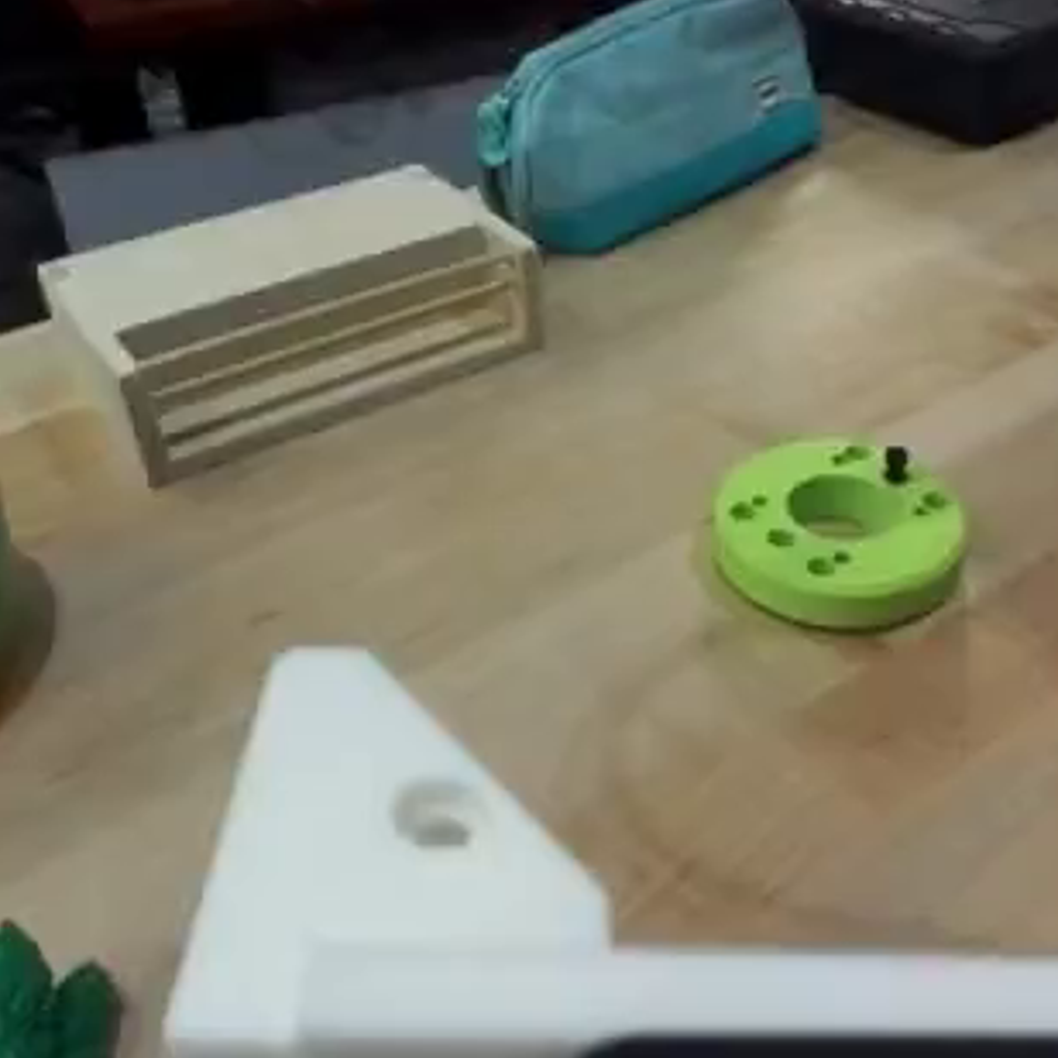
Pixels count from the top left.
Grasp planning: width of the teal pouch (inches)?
Approx. 4.2 inches

